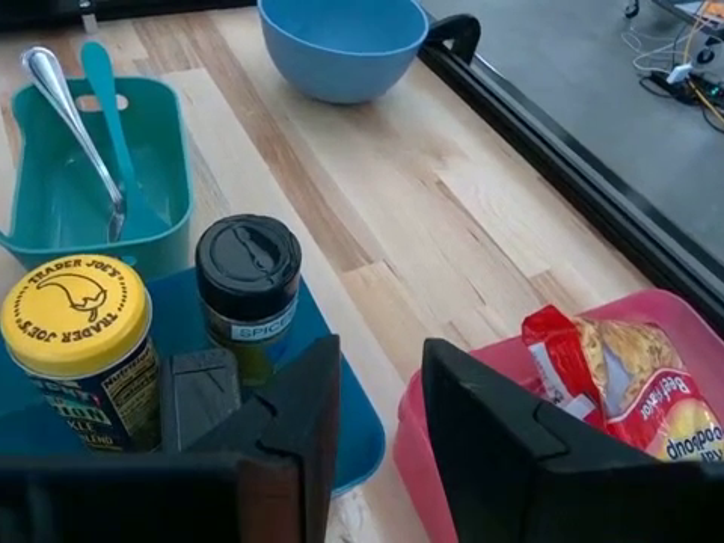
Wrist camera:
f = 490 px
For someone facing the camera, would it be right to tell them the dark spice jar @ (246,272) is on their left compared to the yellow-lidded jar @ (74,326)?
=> Yes.
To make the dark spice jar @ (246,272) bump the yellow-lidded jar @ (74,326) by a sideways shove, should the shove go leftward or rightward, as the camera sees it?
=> Leftward.
